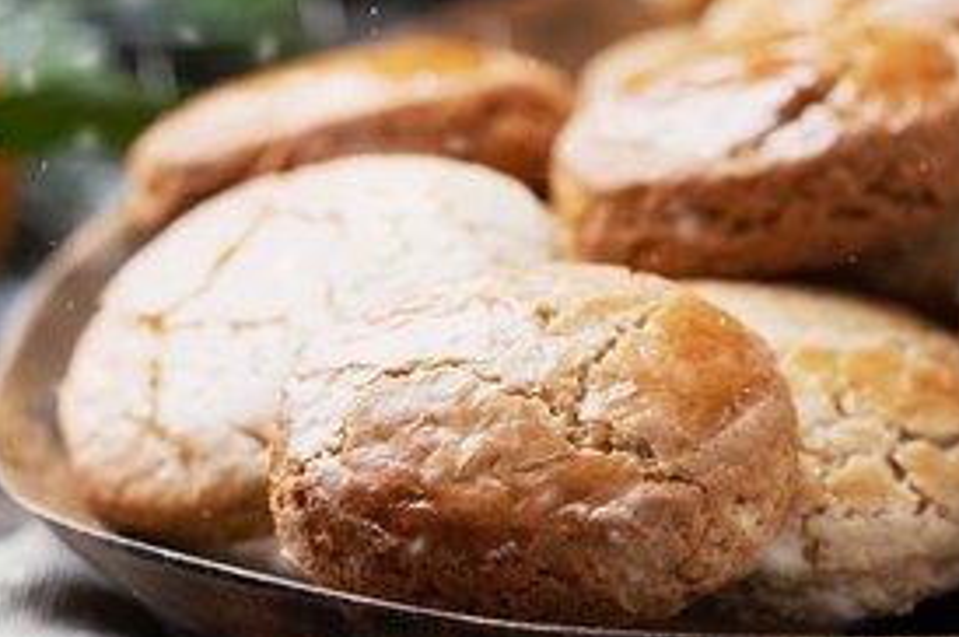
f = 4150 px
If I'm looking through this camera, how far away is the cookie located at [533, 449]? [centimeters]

I'd estimate 51.1 cm.

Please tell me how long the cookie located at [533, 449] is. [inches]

I make the cookie located at [533, 449] about 2.5 in.

